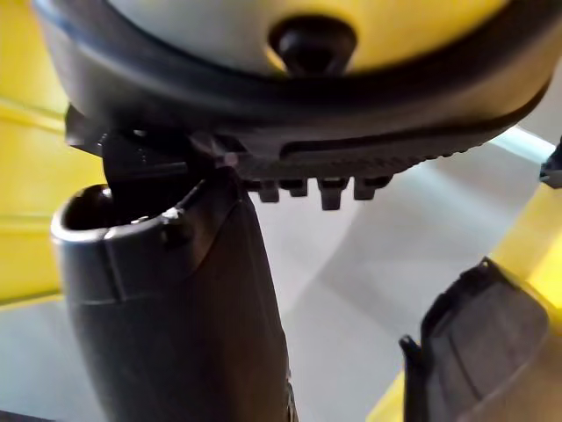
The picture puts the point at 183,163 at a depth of 6.3cm.
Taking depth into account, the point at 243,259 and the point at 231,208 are 1.4cm apart.
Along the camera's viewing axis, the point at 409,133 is 6.4cm out.
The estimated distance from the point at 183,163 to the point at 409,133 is 5.5cm.
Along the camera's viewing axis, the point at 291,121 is 6.1cm out.
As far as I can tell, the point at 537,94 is 6.4cm from the camera.
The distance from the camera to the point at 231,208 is 6.9cm.
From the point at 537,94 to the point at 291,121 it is 6.1cm.
